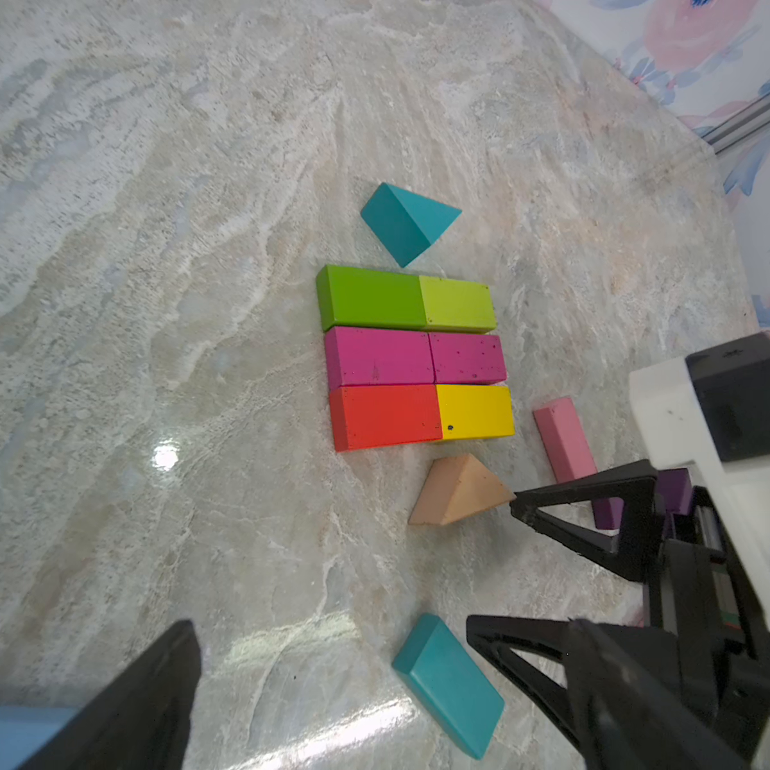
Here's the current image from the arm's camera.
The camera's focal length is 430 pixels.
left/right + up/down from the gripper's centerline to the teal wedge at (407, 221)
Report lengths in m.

right 0.013 metres / up 0.058 metres

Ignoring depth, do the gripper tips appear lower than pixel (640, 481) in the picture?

yes

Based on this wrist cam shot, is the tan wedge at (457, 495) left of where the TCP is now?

no

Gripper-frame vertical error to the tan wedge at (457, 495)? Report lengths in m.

down 0.054 metres

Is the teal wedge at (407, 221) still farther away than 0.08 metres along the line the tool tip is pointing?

yes

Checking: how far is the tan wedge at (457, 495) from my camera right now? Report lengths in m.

0.218 metres

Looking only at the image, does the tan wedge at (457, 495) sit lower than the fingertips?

no

